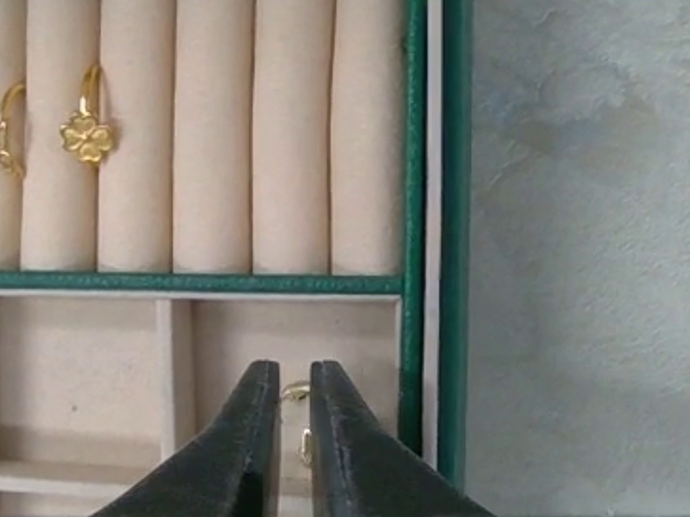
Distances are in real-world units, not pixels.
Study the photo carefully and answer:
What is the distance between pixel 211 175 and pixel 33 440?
7.5 centimetres

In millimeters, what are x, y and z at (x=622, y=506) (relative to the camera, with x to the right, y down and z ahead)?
(66, 60, 199)

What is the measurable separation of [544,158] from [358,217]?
0.069 metres

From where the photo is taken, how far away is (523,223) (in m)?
0.204

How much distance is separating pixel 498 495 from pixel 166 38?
0.132 m

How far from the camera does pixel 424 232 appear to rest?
150mm

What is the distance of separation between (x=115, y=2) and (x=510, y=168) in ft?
0.325

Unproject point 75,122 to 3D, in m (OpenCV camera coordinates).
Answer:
(-0.054, -0.027, 0.162)

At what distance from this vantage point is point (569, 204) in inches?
7.94

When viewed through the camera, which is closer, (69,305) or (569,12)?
(69,305)

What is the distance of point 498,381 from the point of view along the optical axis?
204 mm

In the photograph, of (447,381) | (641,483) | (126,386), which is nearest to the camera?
(447,381)

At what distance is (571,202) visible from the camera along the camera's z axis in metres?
0.202

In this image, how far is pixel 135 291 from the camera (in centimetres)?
15.9

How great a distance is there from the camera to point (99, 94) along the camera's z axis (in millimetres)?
165

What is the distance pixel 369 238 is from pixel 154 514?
83 mm

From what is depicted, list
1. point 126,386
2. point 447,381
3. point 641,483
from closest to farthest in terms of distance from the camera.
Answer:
1. point 447,381
2. point 126,386
3. point 641,483

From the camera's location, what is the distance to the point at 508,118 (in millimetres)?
204

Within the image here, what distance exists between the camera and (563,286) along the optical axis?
0.202 m

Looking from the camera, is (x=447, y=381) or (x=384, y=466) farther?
(x=447, y=381)

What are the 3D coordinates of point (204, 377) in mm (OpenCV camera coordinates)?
(-30, 25, 174)

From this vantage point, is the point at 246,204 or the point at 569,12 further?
the point at 569,12

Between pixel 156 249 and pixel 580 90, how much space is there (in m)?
0.108
